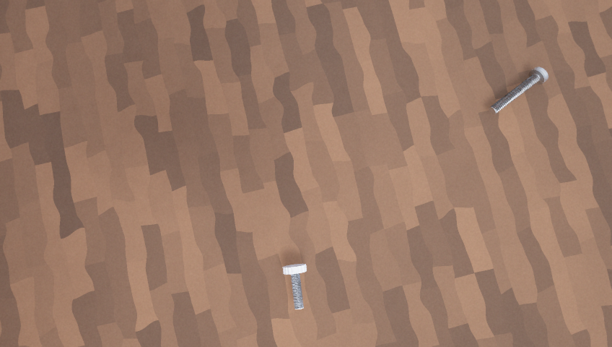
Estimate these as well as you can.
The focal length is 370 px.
The spot at (x=265, y=57) lies at roughly 25.2 cm from the camera.
The distance from the spot at (x=379, y=21) to the bolt near (x=296, y=283) is 18.2 cm.
From the look of it, the bolt near (x=296, y=283) is 22.5 cm from the camera.
The spot at (x=284, y=166) is at a depth of 24.3 cm.
The camera is separated from the spot at (x=249, y=46) by 25.3 cm.
